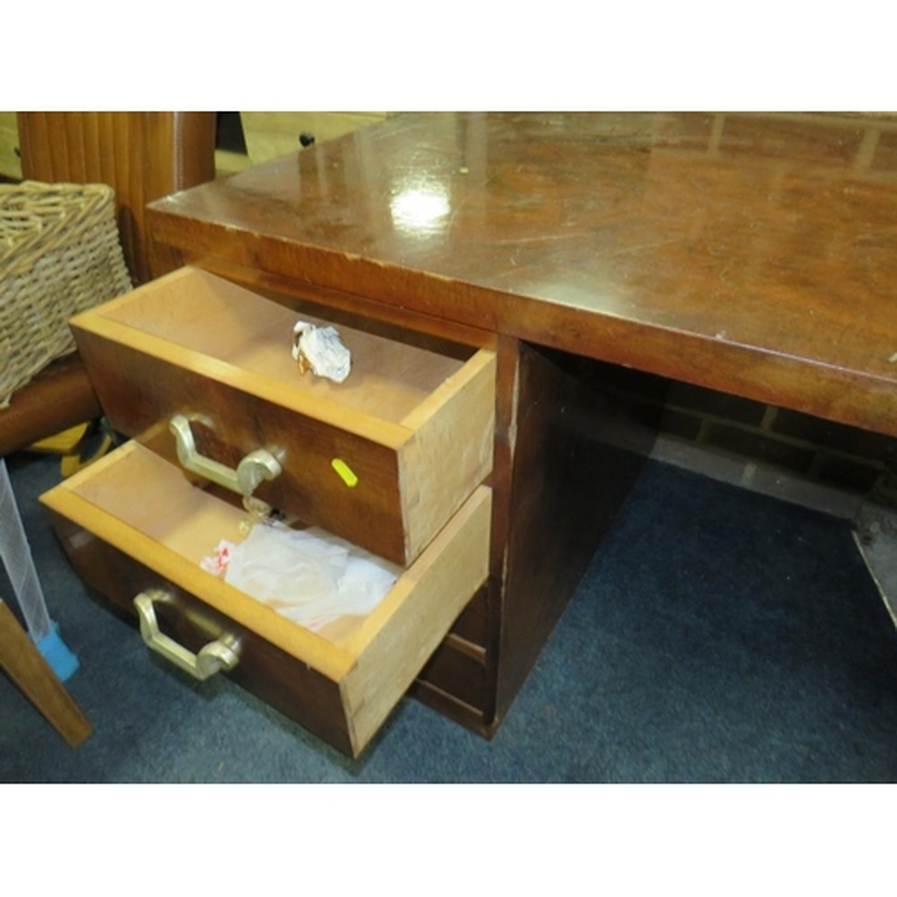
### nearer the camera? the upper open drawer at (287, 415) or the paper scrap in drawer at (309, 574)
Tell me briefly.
The upper open drawer.

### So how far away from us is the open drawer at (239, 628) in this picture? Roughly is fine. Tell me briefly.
About 0.85 m.

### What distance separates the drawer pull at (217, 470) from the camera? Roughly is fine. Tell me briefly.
About 0.89 m from the camera.

